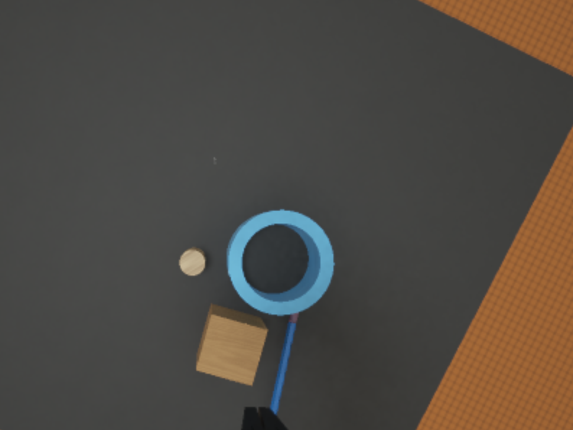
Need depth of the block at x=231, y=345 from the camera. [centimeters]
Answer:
roughly 38.8 cm
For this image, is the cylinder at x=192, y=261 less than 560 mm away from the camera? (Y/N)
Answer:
Y
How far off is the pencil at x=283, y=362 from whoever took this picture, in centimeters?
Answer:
roughly 44.5 cm
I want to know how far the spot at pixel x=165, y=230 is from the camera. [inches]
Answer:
roughly 17.0 in
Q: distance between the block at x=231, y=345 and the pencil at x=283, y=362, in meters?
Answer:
roughly 0.082 m
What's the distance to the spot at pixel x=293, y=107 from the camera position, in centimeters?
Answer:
roughly 46.2 cm
